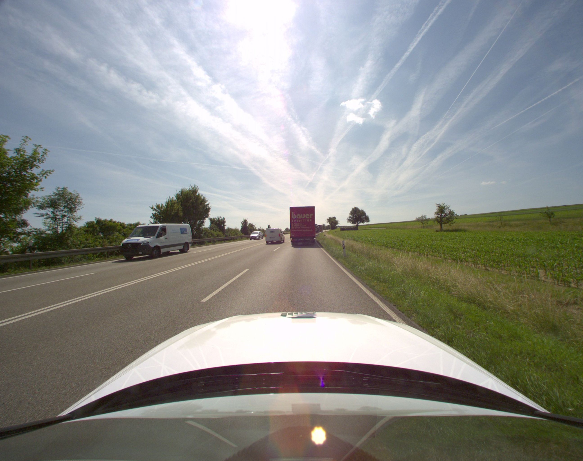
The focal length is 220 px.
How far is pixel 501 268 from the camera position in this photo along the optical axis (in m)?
11.2

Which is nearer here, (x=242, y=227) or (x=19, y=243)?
(x=19, y=243)

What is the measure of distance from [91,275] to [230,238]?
27.9m

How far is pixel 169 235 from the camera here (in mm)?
15665

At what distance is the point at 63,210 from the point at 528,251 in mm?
30373

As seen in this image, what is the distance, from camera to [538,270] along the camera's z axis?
10291 millimetres

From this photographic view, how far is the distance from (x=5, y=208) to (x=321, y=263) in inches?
626

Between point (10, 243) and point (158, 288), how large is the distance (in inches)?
539

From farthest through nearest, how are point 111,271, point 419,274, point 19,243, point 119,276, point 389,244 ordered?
point 389,244 → point 19,243 → point 111,271 → point 119,276 → point 419,274

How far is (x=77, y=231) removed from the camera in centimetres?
1541

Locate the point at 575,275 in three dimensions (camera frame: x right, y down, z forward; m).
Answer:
(11.39, 1.86, 8.89)

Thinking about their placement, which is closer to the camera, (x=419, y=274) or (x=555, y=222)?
(x=419, y=274)

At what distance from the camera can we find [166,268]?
9.52 metres

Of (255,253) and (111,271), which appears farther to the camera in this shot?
(255,253)

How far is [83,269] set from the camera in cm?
1024

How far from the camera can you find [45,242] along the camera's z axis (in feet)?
44.1

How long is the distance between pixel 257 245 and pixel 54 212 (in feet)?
48.6

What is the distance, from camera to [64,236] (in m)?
14.2

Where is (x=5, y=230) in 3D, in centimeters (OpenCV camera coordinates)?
(-1482, 7, 1115)

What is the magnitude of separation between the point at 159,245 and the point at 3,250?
784 centimetres

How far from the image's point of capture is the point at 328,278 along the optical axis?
7048 millimetres

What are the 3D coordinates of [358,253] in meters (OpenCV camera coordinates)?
(4.15, 1.58, 14.28)

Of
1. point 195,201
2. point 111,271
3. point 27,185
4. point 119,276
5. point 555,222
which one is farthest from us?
point 555,222
